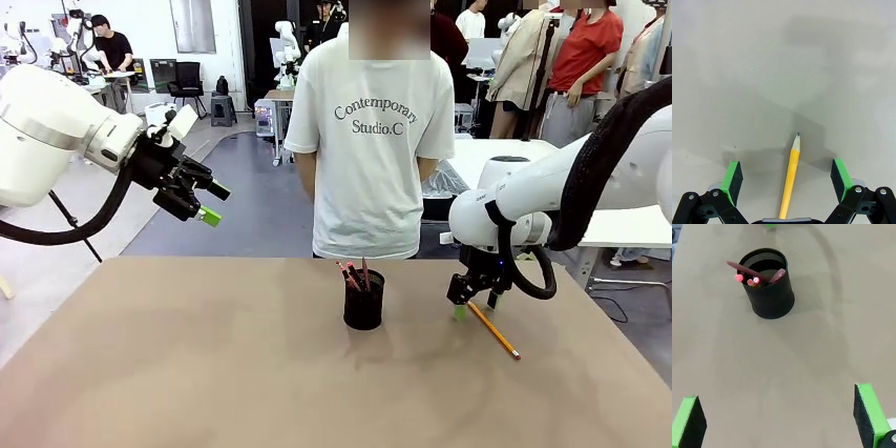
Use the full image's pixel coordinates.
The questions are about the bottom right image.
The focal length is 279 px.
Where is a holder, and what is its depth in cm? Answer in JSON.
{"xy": [773, 300], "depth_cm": 45.7}
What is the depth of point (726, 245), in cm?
62.4
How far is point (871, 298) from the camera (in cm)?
49.0
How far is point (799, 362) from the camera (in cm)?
45.8
